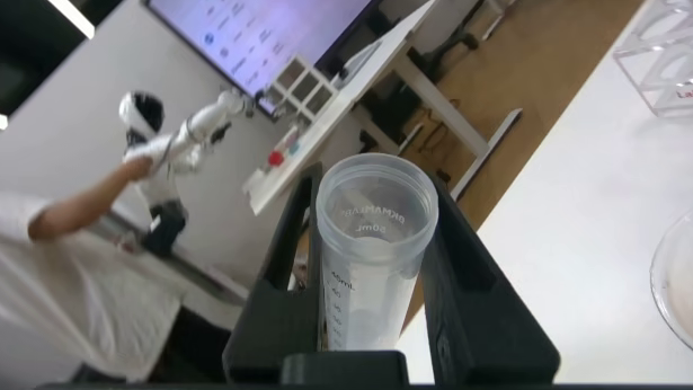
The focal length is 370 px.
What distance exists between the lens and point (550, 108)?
1.663 m

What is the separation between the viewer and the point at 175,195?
1700mm

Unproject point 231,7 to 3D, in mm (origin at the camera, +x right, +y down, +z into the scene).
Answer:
(-814, -1328, 2531)

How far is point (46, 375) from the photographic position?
8.476 ft

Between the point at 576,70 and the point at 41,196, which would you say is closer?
the point at 576,70

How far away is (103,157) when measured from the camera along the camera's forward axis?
2610 mm

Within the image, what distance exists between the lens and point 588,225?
0.292 meters

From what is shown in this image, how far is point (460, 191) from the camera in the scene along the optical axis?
1.758 meters

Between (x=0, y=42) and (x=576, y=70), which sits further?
(x=0, y=42)

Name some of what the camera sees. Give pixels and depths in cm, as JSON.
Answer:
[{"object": "white counter", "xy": [578, 250], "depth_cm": 28.5}]

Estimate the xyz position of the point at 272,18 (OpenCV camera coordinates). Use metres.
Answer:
(-0.544, -1.289, 2.626)

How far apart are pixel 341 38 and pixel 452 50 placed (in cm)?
114.5

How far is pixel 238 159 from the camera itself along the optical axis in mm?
2952

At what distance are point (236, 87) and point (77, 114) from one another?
3.776 feet

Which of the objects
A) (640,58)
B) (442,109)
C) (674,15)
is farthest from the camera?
(442,109)

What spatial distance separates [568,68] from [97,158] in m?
3.031

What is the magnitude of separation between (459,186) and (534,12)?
1583 millimetres

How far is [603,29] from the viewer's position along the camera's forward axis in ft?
5.776
